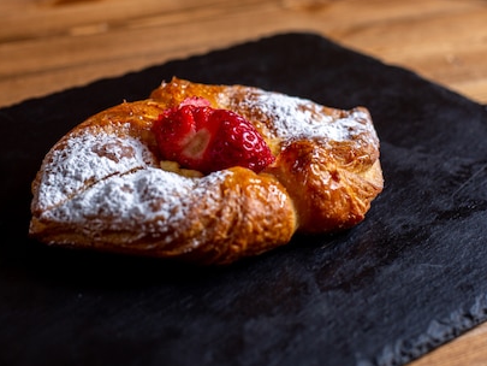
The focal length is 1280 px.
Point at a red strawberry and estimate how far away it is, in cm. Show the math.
Location: (209, 137)
Edges: (154, 124), (273, 157)
Span in the image = √((273 − 154)² + (157 − 124)²) = 123 px
True span ≈ 4.1 cm
Distance from the camera = focal length × true span / span in the image = 1280 × 4.1 / 123 = 42.7 cm
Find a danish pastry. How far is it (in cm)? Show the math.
Location: (207, 175)
Edges: (34, 192), (378, 158)
Span in the image = √((378 − 34)² + (192 − 158)²) = 346 px
True span ≈ 11.4 cm
Distance from the camera = focal length × true span / span in the image = 1280 × 11.4 / 346 = 42.2 cm
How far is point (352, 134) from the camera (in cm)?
45.1
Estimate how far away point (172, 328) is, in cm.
39.1
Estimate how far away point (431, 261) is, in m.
0.42
